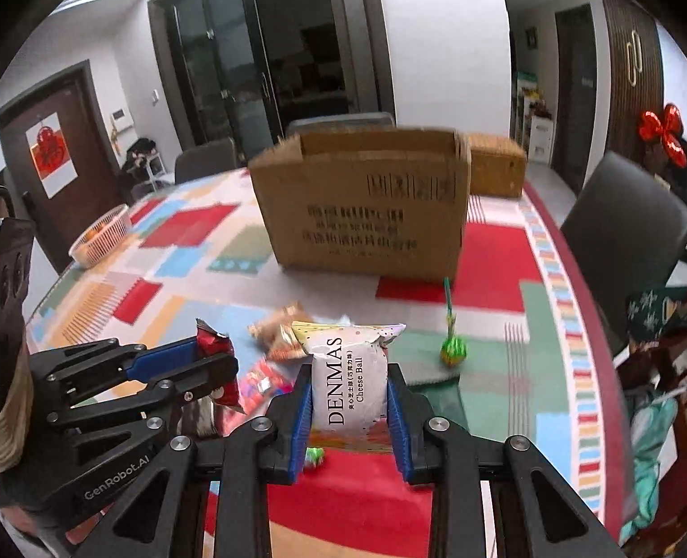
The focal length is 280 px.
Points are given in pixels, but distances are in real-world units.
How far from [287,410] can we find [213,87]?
6.931 ft

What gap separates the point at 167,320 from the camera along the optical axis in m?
0.335

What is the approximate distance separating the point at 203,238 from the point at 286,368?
372mm

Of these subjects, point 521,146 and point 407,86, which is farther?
point 521,146

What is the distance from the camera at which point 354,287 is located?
32.6 cm

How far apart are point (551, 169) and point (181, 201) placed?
3.696 meters

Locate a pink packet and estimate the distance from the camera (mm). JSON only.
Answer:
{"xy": [260, 379], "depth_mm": 239}

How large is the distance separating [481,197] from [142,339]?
61.6cm

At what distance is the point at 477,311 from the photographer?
273mm

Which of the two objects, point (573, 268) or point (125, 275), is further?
point (125, 275)

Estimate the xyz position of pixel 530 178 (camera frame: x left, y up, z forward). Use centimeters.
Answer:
(-192.1, 107.8, 224.9)

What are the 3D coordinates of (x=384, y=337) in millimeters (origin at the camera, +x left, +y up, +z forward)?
(-16, -23, 105)

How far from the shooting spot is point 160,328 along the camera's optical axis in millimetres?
326

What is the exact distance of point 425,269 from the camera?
29.9 centimetres

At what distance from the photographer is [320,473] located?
177mm

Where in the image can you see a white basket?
(103, 236)

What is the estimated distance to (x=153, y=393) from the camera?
0.086m

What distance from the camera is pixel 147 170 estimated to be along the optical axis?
5.440 feet

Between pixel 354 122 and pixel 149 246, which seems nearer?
pixel 149 246
